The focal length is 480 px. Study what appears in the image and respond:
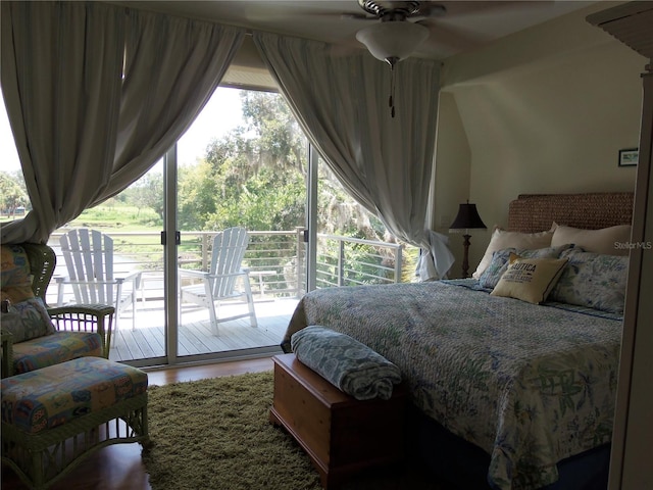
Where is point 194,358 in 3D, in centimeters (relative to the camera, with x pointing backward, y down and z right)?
(-376, 89, -104)

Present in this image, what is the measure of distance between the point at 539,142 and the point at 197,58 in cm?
275

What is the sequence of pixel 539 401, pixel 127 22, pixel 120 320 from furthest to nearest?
pixel 120 320 > pixel 127 22 > pixel 539 401

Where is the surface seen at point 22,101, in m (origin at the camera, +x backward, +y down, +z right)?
(-2.97, -0.89, -1.88)

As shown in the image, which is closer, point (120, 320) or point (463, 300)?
point (463, 300)

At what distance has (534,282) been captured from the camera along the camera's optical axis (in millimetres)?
2871

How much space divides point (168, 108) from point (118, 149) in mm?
447

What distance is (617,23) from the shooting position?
2.57 feet

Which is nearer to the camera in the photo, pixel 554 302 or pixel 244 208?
pixel 554 302

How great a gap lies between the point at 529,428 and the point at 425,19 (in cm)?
266

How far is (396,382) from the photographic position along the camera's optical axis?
211 cm

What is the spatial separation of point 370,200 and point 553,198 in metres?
1.43

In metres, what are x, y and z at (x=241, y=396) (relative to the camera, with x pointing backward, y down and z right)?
(-3.06, 0.97, -0.55)

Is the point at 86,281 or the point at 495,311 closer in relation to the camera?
the point at 495,311

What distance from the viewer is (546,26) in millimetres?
3334

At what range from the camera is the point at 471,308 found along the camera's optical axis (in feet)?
8.76

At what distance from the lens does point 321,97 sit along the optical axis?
3.81 meters

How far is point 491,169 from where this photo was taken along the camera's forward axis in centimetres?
441

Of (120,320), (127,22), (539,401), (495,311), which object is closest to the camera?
(539,401)

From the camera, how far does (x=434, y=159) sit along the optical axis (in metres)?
4.51

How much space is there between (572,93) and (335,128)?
1.78 metres

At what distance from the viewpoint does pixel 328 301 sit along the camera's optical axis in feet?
9.70

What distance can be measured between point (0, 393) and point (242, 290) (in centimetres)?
239
